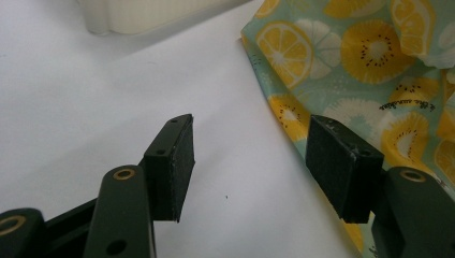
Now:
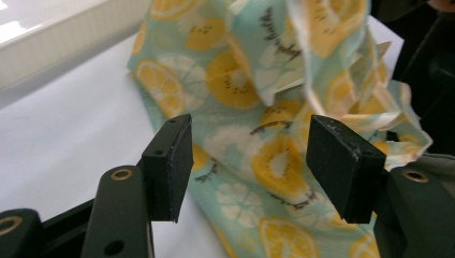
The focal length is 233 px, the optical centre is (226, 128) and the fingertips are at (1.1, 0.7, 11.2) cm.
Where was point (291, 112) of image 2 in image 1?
[427, 92]
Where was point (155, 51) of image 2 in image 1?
[292, 12]
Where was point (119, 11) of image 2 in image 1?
out of view
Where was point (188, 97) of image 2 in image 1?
[315, 64]
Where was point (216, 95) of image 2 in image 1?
[346, 65]
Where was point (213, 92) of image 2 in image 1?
[344, 62]
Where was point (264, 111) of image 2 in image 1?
[395, 88]
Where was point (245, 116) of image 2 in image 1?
[372, 91]
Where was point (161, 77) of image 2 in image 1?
[290, 41]
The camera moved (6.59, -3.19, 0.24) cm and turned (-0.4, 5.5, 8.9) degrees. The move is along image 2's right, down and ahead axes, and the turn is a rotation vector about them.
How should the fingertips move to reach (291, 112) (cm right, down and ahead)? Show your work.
Match in image 1: (427, 92)
Lens distortion: small
With the camera's turn undone = (427, 92) rotated by (0.4, -5.5, -8.9) degrees = (384, 66)
Parallax in x = 384 - 291 = 93 px
Pixels from centre = 384 - 226 = 158 px
Depth = (focal length * move right - pixels from centre * move ahead) / parallax = (233 * 6.59 - 158 * 0.24) / 93 = (1535.47 - 37.92) / 93 = 1497.55 / 93 = 16.1 cm
Right of the camera = (x - centre x) * depth / focal length = (291 - 226) * 16.1 / 233 = 4.5 cm
Down from the camera = (y - centre y) * depth / focal length = (112 - 128) * 16.1 / 233 = -1.1 cm
Offset = (right, down, depth) - fingertips = (4.5, -1.1, 16.1) - (1.1, 0.7, 11.2) = (3.4, -1.8, 4.9) cm
Would the fingertips close on that exact spot? no
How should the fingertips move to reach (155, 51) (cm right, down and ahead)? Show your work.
Match in image 1: (292, 12)
Lens distortion: small
With the camera's turn undone = (292, 12) rotated by (0.4, -5.5, -8.9) degrees = (250, 5)
Parallax in x = 250 - 155 = 95 px
Pixels from centre = 250 - 226 = 24 px
Depth = (focal length * move right - pixels from centre * move ahead) / parallax = (233 * 6.59 - 24 * 0.24) / 95 = (1535.47 - 5.76) / 95 = 1529.71 / 95 = 16.1 cm
Right of the camera = (x - centre x) * depth / focal length = (155 - 226) * 16.1 / 233 = -4.9 cm
Down from the camera = (y - centre y) * depth / focal length = (51 - 128) * 16.1 / 233 = -5.3 cm
Offset = (right, down, depth) - fingertips = (-4.9, -5.3, 16.1) - (1.1, 0.7, 11.2) = (-6.0, -6.0, 4.9) cm
Would the fingertips close on that exact spot? no
